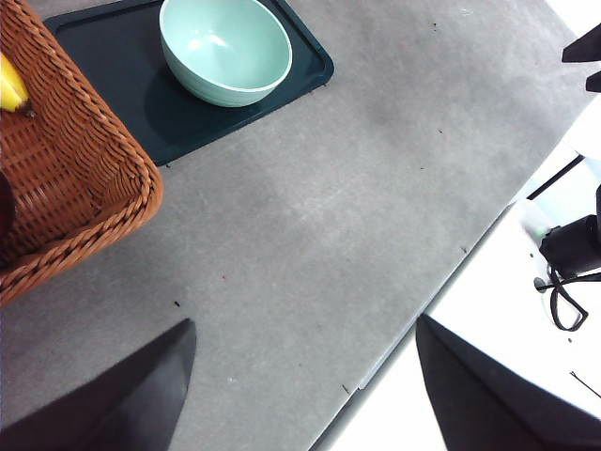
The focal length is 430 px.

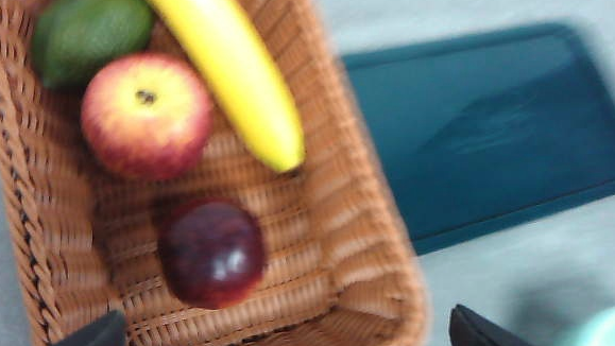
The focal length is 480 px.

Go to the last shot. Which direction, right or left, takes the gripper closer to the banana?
Left
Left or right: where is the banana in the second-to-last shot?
Left
